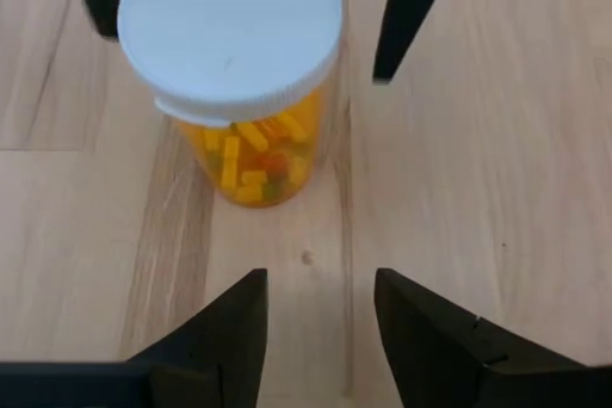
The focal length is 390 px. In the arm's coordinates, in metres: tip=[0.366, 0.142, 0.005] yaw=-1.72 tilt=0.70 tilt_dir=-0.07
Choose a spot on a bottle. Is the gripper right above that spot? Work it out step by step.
Bottle: pixel (240, 82)
Spot straight below the gripper: (319, 291)
Gap right in the picture ≈ -0.015 m
Gap up in the picture ≈ 0.029 m
Picture right, in the arm's axes = (cos(yaw), sin(yaw)) = (cos(-1.72), sin(-1.72)) = (-0.149, -0.989)
Picture up, in the arm's axes = (-sin(yaw), cos(yaw)) = (0.989, -0.149)
Move = gap right * picture right + gap up * picture up = -0.015 * (-0.149, -0.989) + 0.029 * (0.989, -0.149) = (0.031, 0.011) m
Target = tip + move = (0.366, 0.142) + (0.031, 0.011) = (0.397, 0.153) m
Length of the move = sqrt(0.031^2 + 0.011^2) = 0.033 m
Lined up (within 0.02 m)? 0.033 >= 0.02, so no
